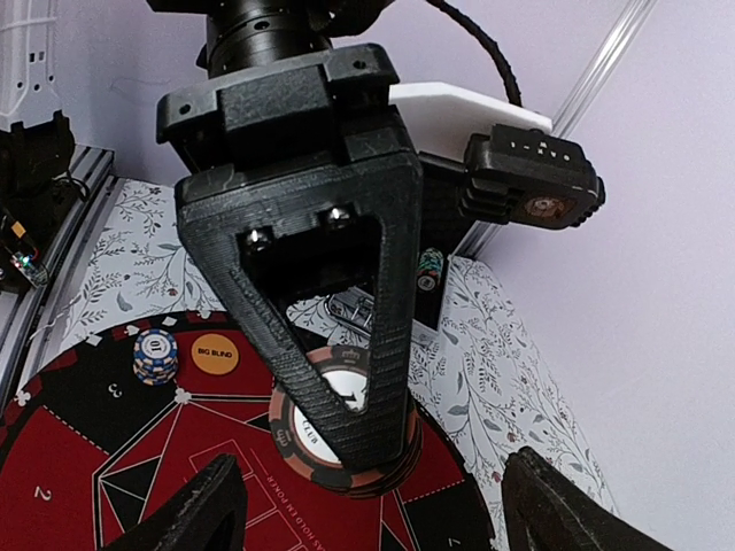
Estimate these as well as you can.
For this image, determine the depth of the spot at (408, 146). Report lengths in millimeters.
99 millimeters

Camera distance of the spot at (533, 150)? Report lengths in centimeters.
12.2 centimeters

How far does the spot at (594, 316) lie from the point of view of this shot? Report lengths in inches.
22.3 inches

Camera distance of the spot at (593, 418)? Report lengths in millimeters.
525 millimeters

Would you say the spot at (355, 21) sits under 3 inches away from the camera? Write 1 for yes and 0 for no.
0

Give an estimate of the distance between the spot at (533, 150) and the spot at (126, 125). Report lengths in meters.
0.609 meters

